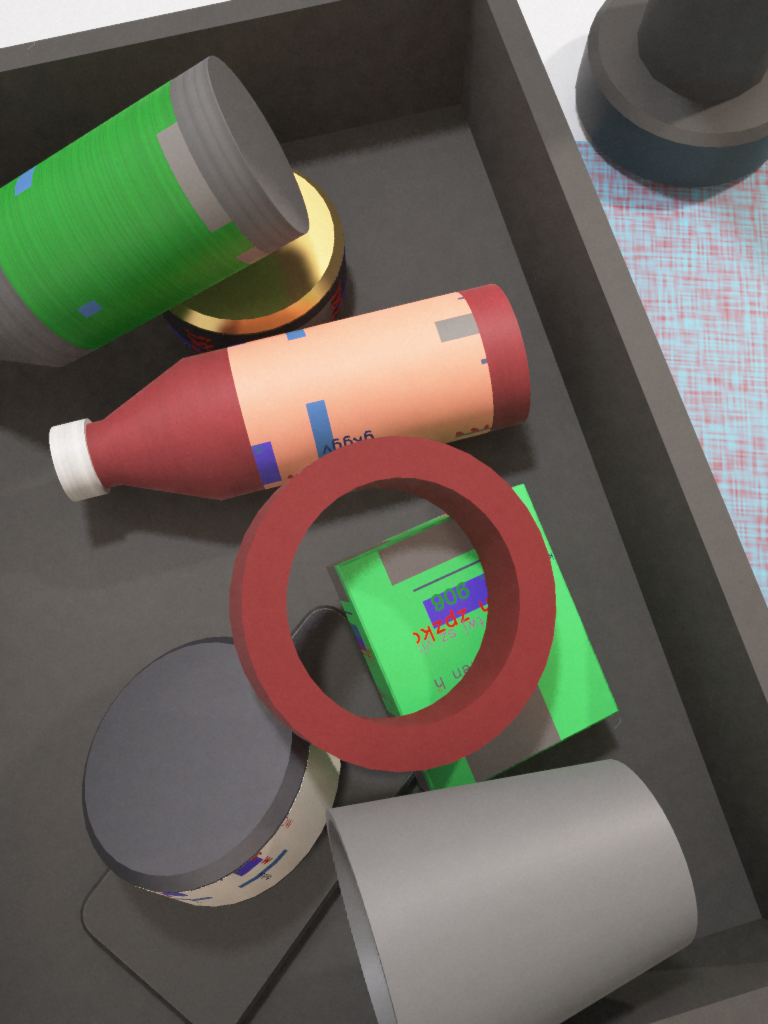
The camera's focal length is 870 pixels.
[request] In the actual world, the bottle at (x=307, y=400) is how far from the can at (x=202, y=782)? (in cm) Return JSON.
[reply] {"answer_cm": 13.6}
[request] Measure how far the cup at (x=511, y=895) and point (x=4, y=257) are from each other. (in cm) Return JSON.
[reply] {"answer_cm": 25.9}
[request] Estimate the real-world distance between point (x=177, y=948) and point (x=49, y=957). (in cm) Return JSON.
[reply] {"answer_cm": 4.8}
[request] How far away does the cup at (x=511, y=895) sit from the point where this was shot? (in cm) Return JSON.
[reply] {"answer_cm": 22.2}
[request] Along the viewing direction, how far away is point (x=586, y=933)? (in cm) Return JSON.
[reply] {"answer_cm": 22.4}
